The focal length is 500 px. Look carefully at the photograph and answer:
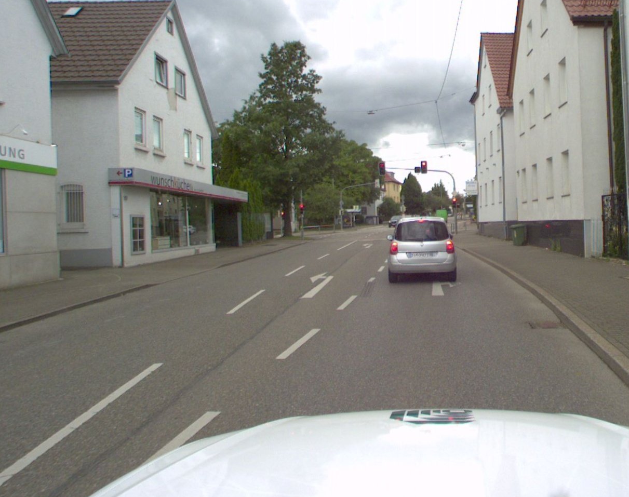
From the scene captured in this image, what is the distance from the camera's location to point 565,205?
51.1 ft

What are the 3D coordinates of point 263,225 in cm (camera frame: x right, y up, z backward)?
(-344, 181, -3982)

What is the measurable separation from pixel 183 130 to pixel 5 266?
40.9 feet

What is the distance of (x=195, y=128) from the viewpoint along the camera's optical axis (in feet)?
88.5

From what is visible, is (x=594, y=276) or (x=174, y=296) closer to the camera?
(x=594, y=276)

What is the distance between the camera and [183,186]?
24.1m

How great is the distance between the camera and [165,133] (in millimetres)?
23734

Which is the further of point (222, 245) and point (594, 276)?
point (222, 245)

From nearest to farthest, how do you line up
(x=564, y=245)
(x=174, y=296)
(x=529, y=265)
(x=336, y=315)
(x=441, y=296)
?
(x=336, y=315)
(x=441, y=296)
(x=174, y=296)
(x=529, y=265)
(x=564, y=245)

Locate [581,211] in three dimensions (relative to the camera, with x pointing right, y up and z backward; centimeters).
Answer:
(821, 108, -1409)

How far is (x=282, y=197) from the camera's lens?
46740 mm

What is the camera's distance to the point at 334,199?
71.0 metres

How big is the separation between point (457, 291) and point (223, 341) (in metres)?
5.30

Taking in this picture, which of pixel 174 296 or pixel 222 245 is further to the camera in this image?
pixel 222 245

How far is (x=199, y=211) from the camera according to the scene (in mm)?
33732

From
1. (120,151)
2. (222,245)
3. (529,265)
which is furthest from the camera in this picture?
(222,245)

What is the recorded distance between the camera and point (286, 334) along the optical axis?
23.4ft

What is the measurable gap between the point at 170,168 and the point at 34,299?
12.2 meters

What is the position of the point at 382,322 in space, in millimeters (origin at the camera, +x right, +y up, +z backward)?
(1057, -1080, -7537)

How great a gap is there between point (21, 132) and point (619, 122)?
15.5 m

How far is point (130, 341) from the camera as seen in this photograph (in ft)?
25.5

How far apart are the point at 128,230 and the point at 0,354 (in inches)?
522

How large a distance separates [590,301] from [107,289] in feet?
38.0
